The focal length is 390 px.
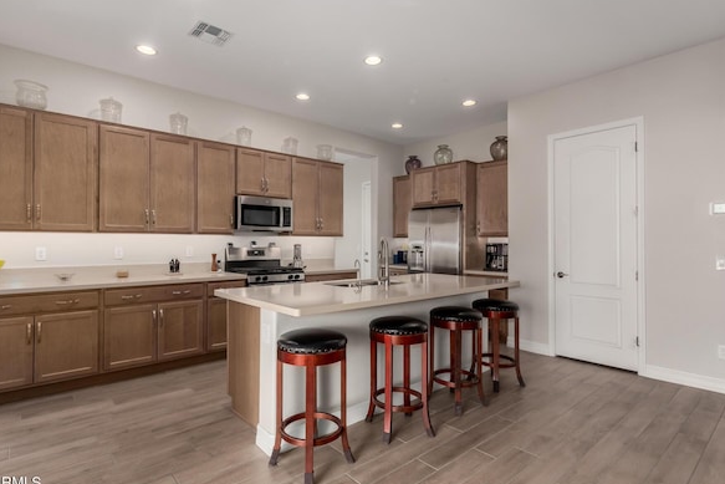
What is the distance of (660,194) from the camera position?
3.66 meters

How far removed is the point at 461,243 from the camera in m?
5.50

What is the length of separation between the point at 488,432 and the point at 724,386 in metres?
2.30

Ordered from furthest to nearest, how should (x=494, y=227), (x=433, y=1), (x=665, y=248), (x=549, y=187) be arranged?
(x=494, y=227)
(x=549, y=187)
(x=665, y=248)
(x=433, y=1)

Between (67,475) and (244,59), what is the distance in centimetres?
338

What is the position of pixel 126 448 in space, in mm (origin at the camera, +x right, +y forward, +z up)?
(-1443, 2335, -1259)

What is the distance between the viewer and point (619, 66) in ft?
12.6

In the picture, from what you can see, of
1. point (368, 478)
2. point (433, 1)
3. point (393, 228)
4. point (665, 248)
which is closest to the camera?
point (368, 478)

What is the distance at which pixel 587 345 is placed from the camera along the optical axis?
415cm

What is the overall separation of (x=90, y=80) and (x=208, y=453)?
12.0ft

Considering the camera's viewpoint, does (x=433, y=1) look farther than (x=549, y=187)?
No

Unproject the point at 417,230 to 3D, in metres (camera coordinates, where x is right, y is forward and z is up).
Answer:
(0.84, 6.08, 0.18)

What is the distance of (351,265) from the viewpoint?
7.68m

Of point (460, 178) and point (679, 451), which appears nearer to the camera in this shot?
point (679, 451)

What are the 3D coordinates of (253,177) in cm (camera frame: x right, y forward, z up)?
(-135, 474, 80)

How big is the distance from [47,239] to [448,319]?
3712 mm

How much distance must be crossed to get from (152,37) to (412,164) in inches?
167

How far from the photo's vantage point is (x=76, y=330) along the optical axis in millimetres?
3222

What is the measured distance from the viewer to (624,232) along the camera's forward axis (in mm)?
3890

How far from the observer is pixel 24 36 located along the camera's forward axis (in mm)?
3192

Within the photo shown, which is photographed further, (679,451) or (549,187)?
(549,187)

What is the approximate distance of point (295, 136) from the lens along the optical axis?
214 inches

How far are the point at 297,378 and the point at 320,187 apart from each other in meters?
3.41
